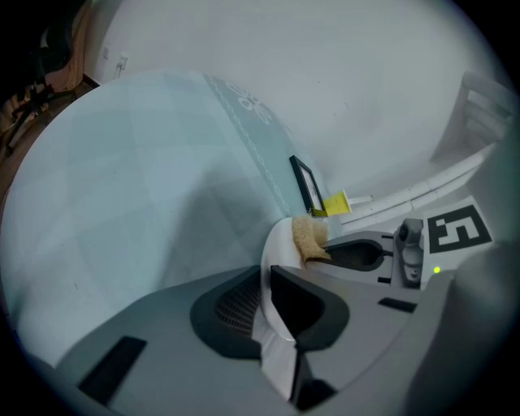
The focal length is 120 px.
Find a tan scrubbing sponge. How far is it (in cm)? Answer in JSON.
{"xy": [309, 233], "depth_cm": 15.6}
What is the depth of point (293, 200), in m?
0.219
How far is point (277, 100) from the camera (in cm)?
46.6
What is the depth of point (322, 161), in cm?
68.1
